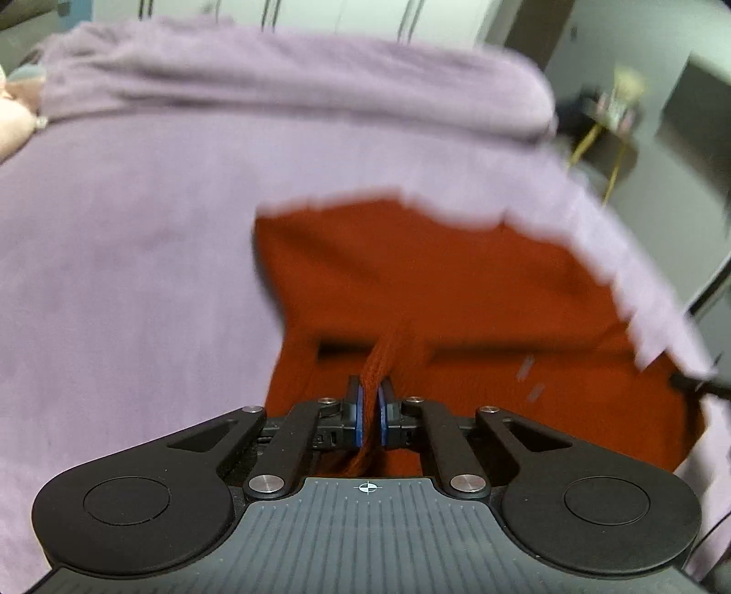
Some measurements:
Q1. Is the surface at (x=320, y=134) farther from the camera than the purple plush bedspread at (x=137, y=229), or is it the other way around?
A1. surface at (x=320, y=134)

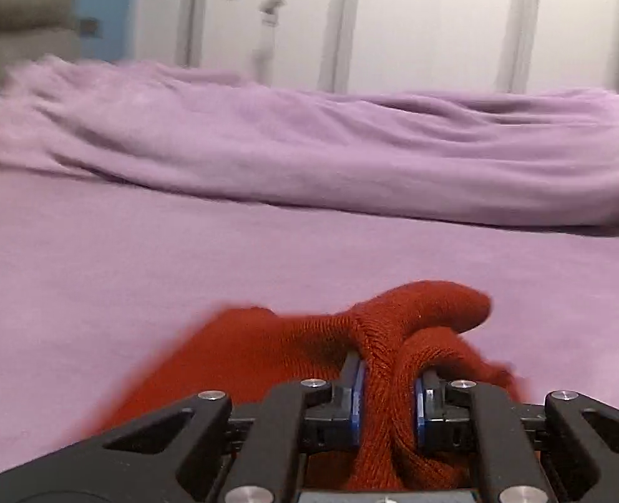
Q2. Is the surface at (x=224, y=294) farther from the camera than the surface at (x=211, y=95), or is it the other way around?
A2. surface at (x=211, y=95)

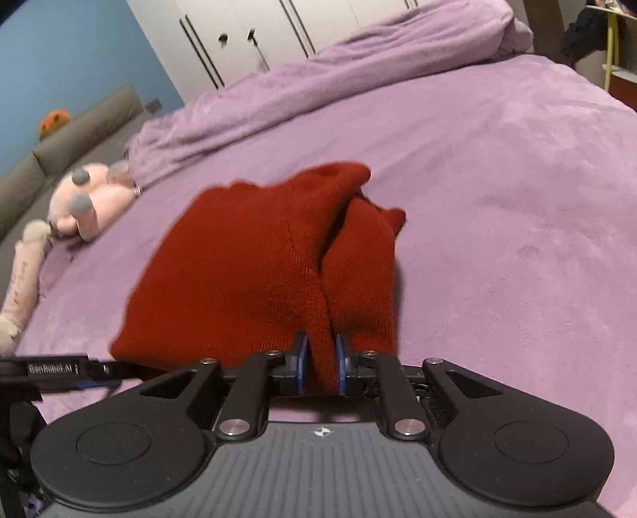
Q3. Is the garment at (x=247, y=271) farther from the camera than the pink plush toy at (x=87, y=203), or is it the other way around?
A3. pink plush toy

